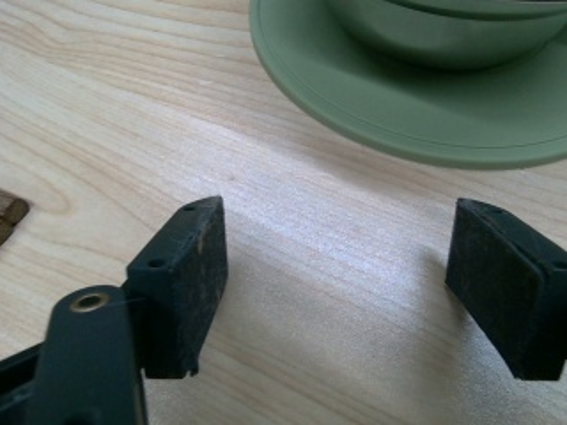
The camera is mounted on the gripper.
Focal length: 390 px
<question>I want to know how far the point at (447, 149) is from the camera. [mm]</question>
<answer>119 millimetres.</answer>
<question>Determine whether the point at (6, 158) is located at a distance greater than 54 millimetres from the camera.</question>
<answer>Yes.</answer>
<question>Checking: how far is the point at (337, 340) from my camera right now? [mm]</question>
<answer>97 millimetres.</answer>
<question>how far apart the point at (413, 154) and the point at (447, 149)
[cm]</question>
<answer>1.1 centimetres.</answer>
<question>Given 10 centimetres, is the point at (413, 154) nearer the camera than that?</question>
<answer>No.</answer>
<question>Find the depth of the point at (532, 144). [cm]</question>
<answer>11.9 centimetres.</answer>
